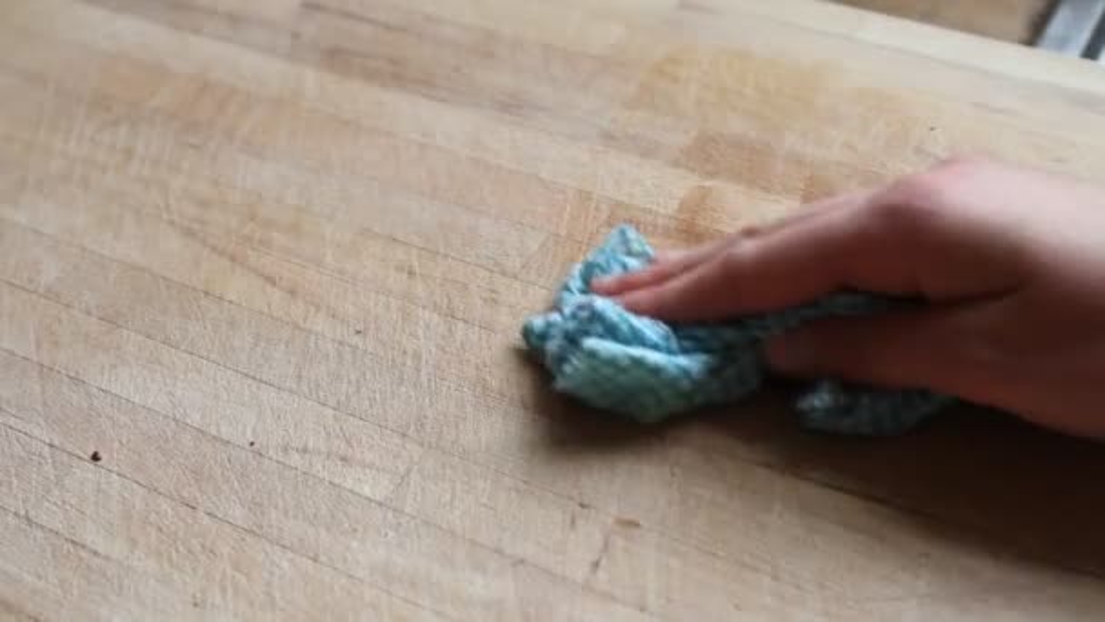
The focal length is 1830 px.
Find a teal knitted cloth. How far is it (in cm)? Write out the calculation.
Location: (696, 353)
Edges: (529, 321), (947, 404)
Size in the image = √((947 − 529)² + (404 − 321)²) = 426 px
Real size ≈ 14.0 cm
Depth = focal length × real size ÷ size in the image = 1830 × 14.0 ÷ 426 = 60.1 cm
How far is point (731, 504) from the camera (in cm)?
58.6
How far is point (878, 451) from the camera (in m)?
0.597
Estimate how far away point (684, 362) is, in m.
0.600
